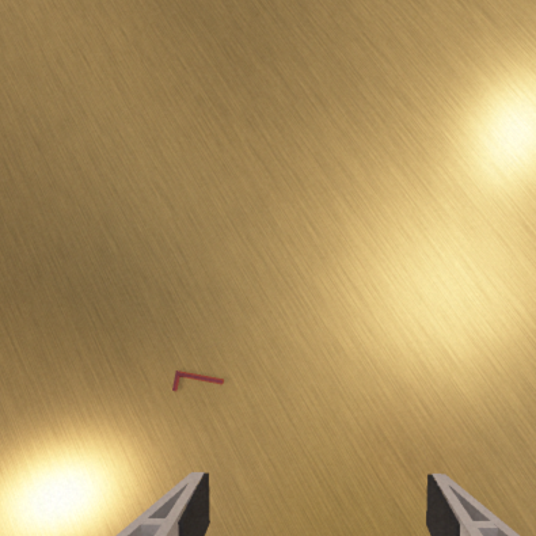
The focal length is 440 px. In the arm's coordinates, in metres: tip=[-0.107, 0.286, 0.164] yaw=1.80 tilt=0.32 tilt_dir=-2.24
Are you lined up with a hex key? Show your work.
Hex key: pixel (194, 377)
Going straight down, the gripper lands at: (375, 423)
Offset right in the image ~ -0.170 m
Offset up in the image ~ 0.038 m
Image right, in the arm's axes = (cos(yaw), sin(yaw)) = (cos(1.80), sin(1.80)) = (-0.227, 0.974)
Image up, in the arm's axes = (-sin(yaw), cos(yaw)) = (-0.974, -0.227)
Move = offset right * image right + offset up * image up = -0.170 * (-0.227, 0.974) + 0.038 * (-0.974, -0.227) = (0.002, -0.174) m
Goal = tip + move = (-0.107, 0.286) + (0.002, -0.174) = (-0.105, 0.112) m
Distance to move = sqrt(0.002**2 + (-0.174)**2) = 0.174 m
Lined up (within 0.02 m)? 0.174 >= 0.02, so no
